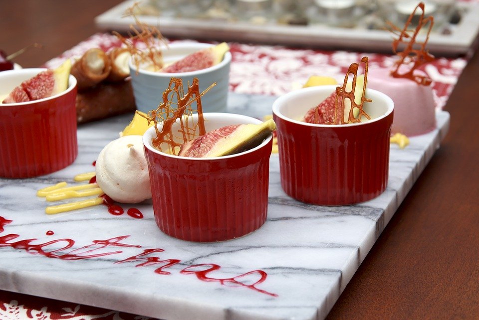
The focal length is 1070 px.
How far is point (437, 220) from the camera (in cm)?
62.8
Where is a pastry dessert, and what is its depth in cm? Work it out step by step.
Pixel: (408, 82)
Edges: (408, 135), (417, 5)
Span in the image = sqrt((417 - 408)^2 + (135 - 5)^2) = 130 px
Actual span: about 8.5 cm
Depth = focal length * actual span / span in the image = 1070 * 8.5 / 130 = 70.0 cm
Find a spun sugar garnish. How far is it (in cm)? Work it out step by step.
Pixel: (178, 116)
Edges: (163, 151), (194, 78)
Span in the image = sqrt((194 - 163)^2 + (151 - 78)^2) = 79 px
Actual span: about 4.4 cm
Depth = focal length * actual span / span in the image = 1070 * 4.4 / 79 = 59.6 cm
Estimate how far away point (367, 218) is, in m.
0.599
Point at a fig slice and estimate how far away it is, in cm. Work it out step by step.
Pixel: (228, 140)
Edges: (178, 154), (275, 128)
Span in the image = sqrt((275 - 178)^2 + (154 - 128)^2) = 100 px
Actual span: about 5.4 cm
Depth = focal length * actual span / span in the image = 1070 * 5.4 / 100 = 57.8 cm
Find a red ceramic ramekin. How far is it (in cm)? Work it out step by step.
Pixel: (210, 188)
Edges: (153, 200), (268, 176)
Span in the image = sqrt((268 - 153)^2 + (200 - 176)^2) = 117 px
Actual span: about 6.3 cm
Depth = focal length * actual span / span in the image = 1070 * 6.3 / 117 = 57.6 cm
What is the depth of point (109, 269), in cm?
55.4
